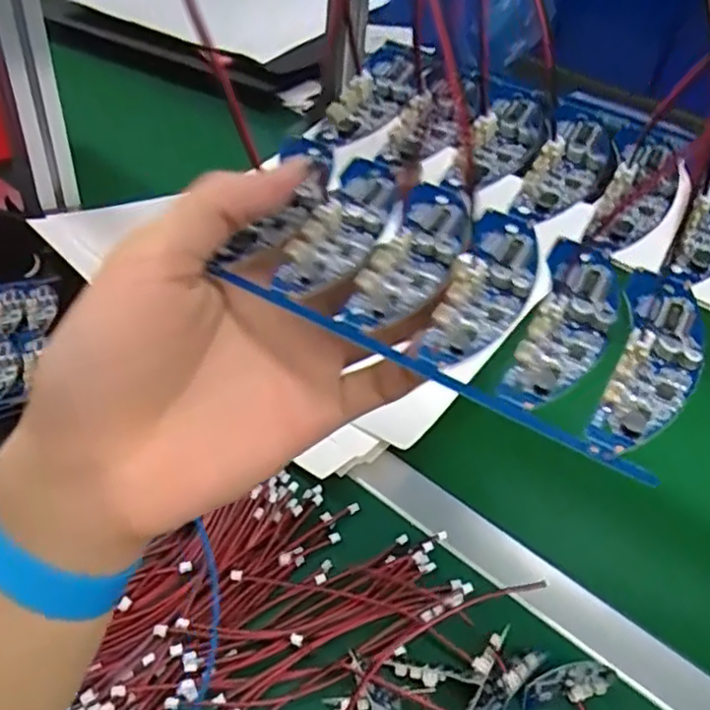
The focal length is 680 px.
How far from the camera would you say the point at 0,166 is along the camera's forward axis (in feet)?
2.650

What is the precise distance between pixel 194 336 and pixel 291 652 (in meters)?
0.281

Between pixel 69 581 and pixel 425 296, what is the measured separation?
151 mm

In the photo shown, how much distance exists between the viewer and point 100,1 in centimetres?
112.9

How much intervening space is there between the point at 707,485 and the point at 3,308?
66.5 centimetres

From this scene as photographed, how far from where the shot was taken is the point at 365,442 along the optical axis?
0.527m

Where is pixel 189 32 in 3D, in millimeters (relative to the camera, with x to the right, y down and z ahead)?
(-256, -499, 1042)

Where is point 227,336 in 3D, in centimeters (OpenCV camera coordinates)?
(-4.4, -0.7, 23.5)

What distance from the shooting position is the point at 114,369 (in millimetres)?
208

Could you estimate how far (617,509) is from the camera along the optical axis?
25.97 inches

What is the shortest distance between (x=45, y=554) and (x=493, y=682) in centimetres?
29.4

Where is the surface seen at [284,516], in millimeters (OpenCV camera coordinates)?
(-51, 115, 489)

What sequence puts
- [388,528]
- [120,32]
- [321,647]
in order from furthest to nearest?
[120,32]
[388,528]
[321,647]

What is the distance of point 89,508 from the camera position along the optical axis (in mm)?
219

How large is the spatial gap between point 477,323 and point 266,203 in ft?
0.259

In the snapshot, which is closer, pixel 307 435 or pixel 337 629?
pixel 307 435

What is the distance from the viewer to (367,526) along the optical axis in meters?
0.500

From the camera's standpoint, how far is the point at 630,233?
223 mm

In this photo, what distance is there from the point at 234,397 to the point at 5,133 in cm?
73.4

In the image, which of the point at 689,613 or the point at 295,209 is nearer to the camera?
the point at 295,209

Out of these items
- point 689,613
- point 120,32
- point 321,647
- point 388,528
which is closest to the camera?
point 321,647

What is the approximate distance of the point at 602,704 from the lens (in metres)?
0.416
